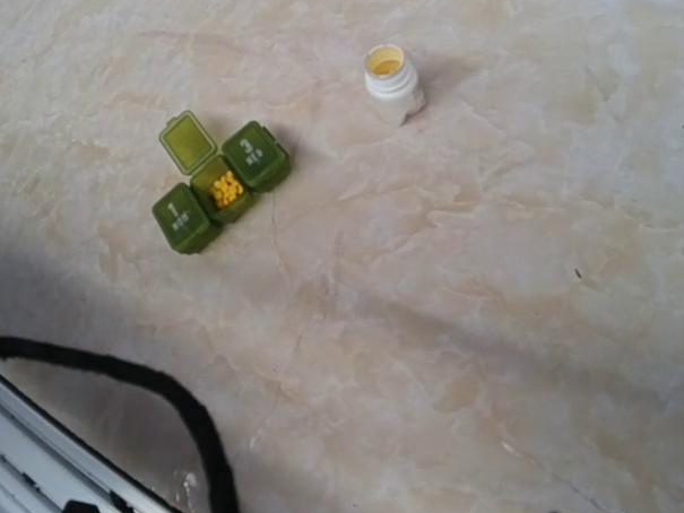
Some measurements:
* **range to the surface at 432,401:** 0.279 m
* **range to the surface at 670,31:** 0.298 m
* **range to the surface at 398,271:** 0.308 m
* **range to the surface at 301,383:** 0.305 m
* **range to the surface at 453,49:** 0.345 m
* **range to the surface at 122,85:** 0.446 m
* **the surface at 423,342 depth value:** 0.290 m
